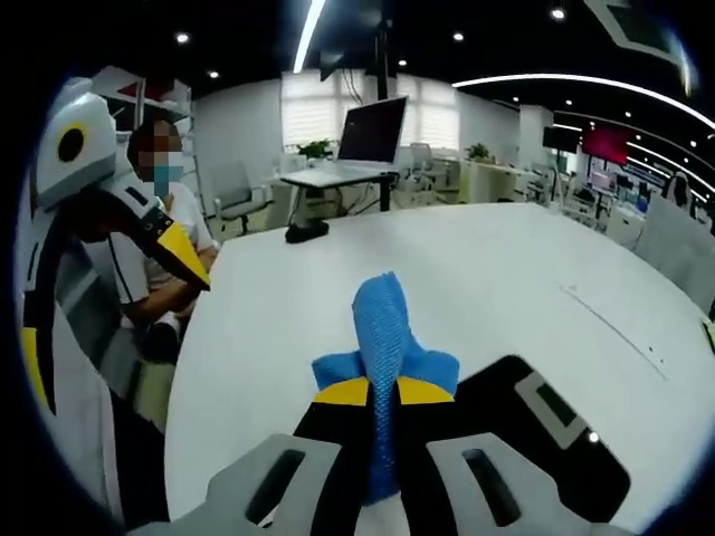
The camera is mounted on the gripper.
Prompt: The white table at pixel (469, 269) is how far from the camera? In m, please. Number only.
Response: 0.368

Prompt: Range to the blue cleaning cloth? In m, please. Number only.
Response: 0.125

Prompt: Locate a monitor with one point.
Response: (374, 127)

